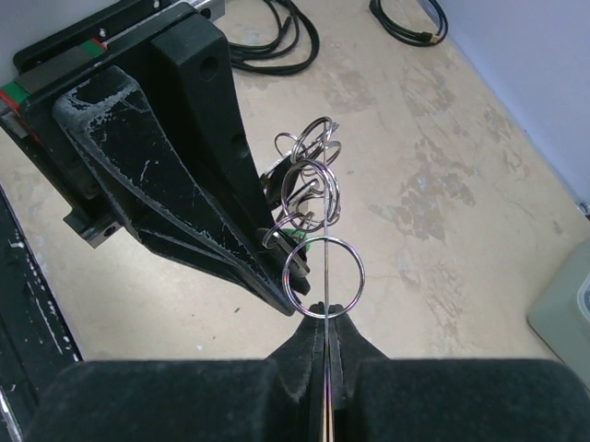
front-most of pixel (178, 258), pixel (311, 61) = pixel (178, 258)
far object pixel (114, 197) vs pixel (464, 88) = pixel (464, 88)
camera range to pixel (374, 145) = 0.574 m
